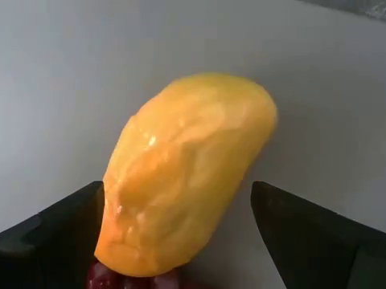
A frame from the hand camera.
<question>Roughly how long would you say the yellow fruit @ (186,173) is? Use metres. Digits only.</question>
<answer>0.098</answer>
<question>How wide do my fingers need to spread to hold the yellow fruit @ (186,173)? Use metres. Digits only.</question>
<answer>0.054</answer>
